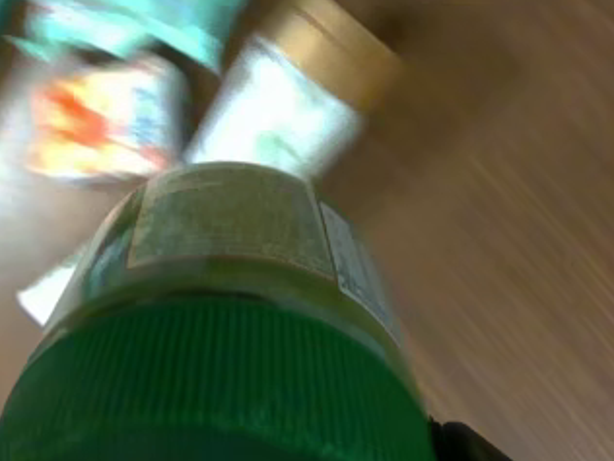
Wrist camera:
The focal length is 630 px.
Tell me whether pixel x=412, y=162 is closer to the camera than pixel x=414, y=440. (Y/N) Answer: N
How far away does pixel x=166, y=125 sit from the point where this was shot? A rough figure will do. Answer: 28 cm
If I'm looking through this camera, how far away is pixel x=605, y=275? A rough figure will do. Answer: 26 cm
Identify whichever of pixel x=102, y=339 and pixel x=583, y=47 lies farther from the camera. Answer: pixel x=583, y=47
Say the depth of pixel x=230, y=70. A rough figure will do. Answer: 30 cm
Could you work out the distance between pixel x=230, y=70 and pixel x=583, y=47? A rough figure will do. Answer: 15 cm
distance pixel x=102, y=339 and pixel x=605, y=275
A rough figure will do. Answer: 22 cm
